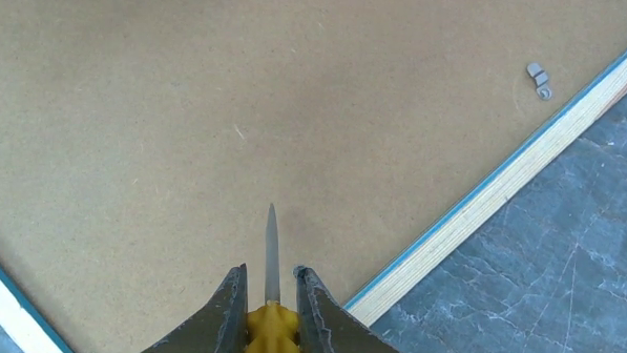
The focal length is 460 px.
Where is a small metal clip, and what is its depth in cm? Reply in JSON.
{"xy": [536, 71], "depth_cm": 25.9}
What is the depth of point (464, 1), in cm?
26.0
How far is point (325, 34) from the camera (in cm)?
25.1
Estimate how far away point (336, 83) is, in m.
0.250
